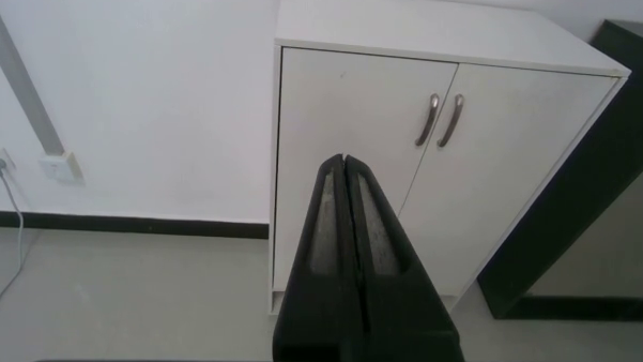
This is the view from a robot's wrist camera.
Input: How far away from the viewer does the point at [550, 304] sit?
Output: 71.9 centimetres
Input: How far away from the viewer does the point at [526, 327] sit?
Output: 74.2 centimetres
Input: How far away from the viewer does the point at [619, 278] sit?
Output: 67.2 centimetres
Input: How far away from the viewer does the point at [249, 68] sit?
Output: 54.1 centimetres
